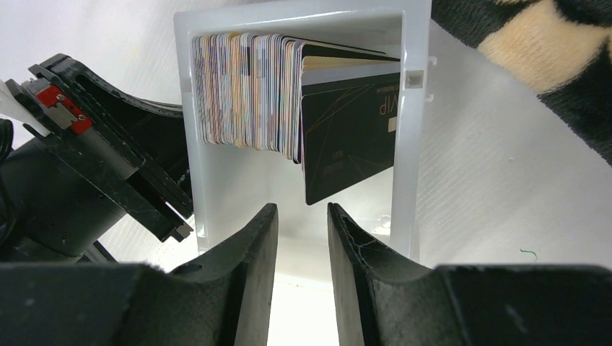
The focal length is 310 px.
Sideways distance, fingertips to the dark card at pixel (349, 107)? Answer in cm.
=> 2.4 cm right.
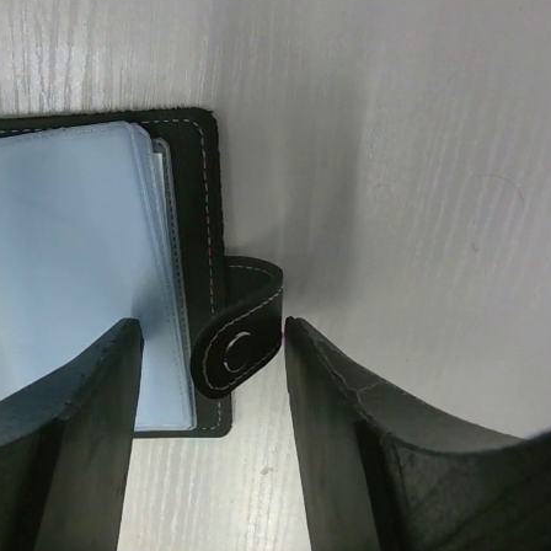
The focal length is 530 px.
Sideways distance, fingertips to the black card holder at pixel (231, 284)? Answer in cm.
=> 0.6 cm right.
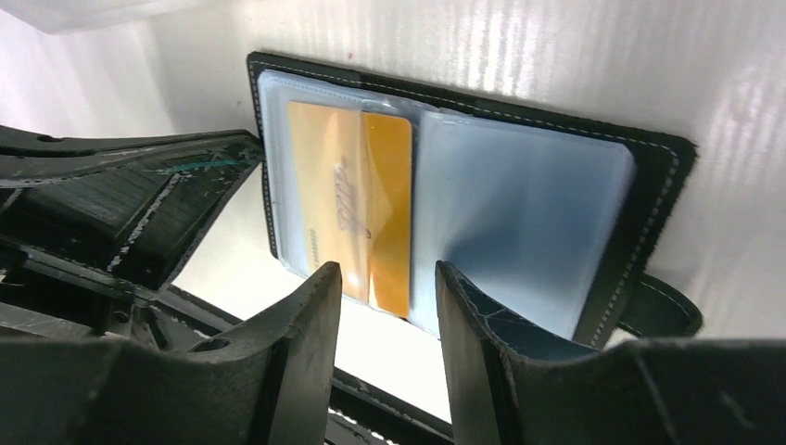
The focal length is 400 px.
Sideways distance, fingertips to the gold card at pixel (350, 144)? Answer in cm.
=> 1.4 cm left.
